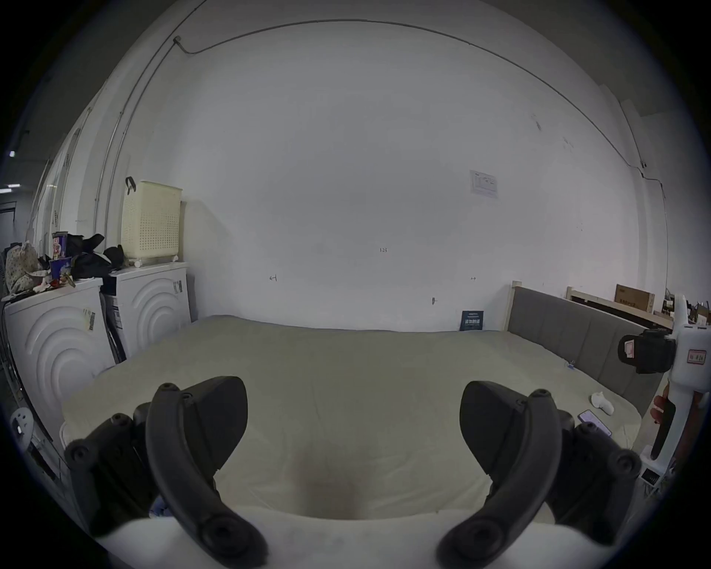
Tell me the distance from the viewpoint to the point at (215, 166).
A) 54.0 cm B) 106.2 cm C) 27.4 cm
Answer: B)
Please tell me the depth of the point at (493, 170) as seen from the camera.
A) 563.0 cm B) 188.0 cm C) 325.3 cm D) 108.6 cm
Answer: D)
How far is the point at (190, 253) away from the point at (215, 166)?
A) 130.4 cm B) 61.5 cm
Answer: B)
